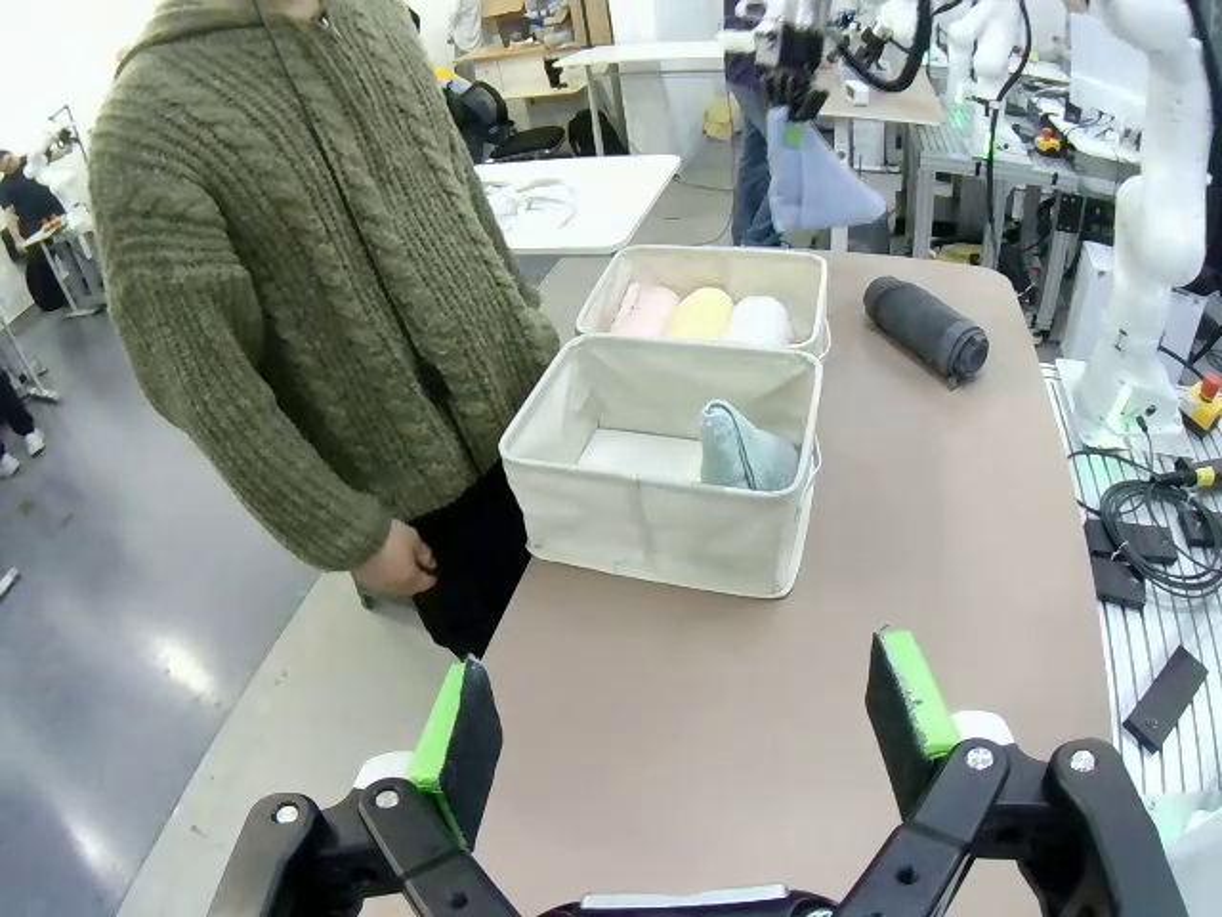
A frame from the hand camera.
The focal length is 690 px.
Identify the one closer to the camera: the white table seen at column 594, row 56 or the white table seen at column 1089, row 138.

the white table seen at column 1089, row 138

